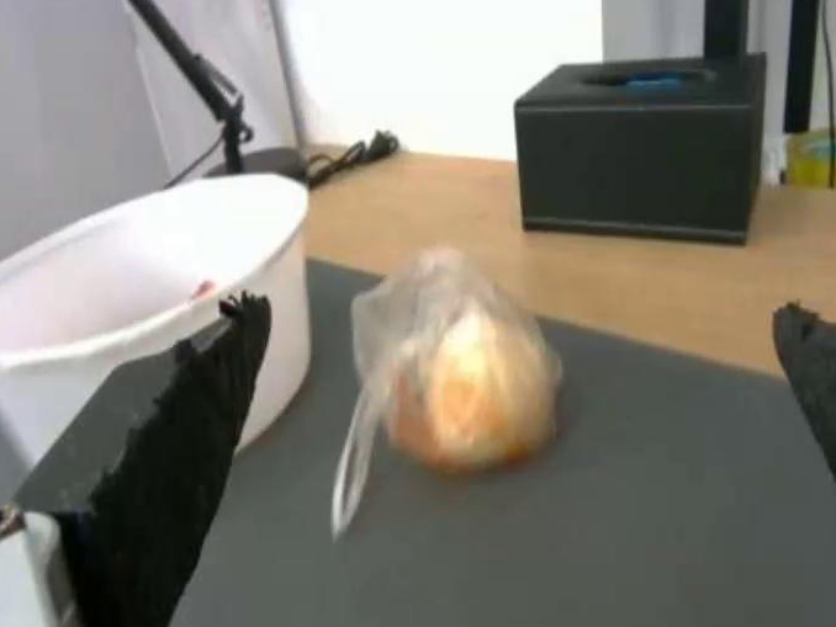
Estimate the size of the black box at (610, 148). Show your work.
Physical size ≈ 20.1 cm
Endpoints: (517, 148), (760, 148)
Apparent size = 760 - 517 = 243 px
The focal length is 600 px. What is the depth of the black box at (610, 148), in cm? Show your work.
Depth = focal length · physical size / apparent size = 600 · 20.1 / 243 = 49.6 cm
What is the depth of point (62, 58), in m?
1.010
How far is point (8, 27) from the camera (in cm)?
92.6
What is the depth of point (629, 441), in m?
0.336
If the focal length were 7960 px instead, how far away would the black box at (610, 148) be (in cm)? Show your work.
Depth = focal length · physical size / apparent size = 7960 · 20.1 / 243 = 658.4 cm
